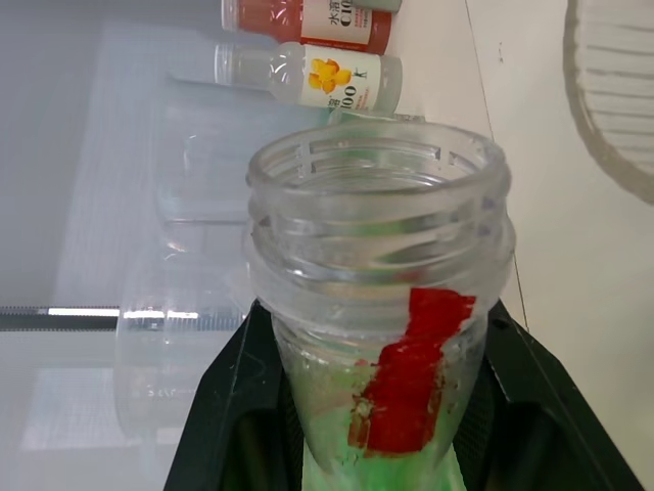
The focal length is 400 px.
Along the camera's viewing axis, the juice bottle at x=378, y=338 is 0.056 m out.
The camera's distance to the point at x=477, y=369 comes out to 0.064 m.
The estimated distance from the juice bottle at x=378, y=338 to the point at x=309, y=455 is 0.028 m.
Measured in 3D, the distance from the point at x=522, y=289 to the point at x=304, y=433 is 0.183 m.
